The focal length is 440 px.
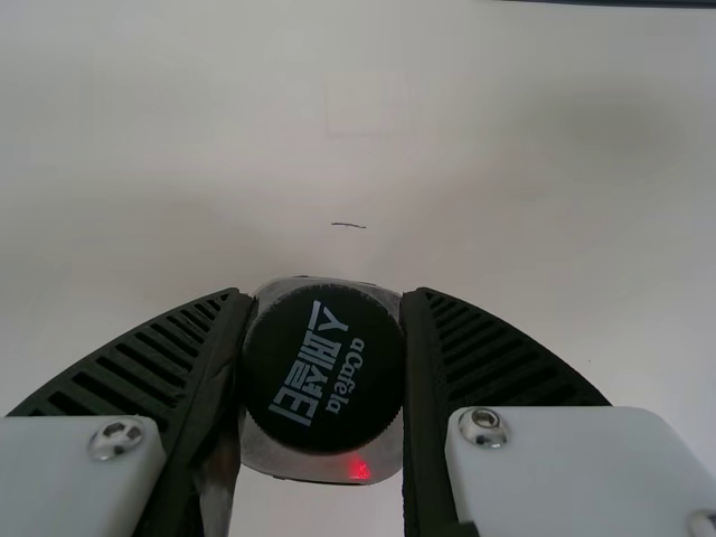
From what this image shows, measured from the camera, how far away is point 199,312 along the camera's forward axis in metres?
0.11

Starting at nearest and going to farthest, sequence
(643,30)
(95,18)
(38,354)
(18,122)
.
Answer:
1. (38,354)
2. (18,122)
3. (95,18)
4. (643,30)

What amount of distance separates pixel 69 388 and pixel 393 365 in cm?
6.4

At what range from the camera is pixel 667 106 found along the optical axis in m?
0.35

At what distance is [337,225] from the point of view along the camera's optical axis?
0.955 ft

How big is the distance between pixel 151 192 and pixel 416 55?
0.22m

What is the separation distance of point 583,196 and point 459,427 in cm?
30.3

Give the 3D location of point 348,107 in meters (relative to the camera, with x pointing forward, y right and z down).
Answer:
(0.315, -0.007, -0.111)

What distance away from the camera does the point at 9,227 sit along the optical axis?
26.4cm

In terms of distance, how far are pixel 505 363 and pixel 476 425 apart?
0.03 meters

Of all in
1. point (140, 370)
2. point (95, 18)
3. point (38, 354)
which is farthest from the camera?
point (95, 18)

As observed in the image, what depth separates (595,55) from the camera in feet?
1.17

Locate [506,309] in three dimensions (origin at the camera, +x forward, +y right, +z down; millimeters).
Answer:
(291, 99, 32)

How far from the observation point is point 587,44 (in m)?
0.36

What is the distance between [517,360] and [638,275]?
0.28 metres

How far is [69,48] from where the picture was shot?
0.30 m

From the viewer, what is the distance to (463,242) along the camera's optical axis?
300 millimetres

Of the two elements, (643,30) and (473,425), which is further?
(643,30)

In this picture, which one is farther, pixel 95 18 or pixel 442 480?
pixel 95 18

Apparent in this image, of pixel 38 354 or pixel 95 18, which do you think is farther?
pixel 95 18

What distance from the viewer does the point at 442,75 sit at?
33.2 cm

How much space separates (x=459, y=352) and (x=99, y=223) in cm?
26.0

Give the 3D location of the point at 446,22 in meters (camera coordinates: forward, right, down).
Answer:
(0.345, 0.071, -0.190)
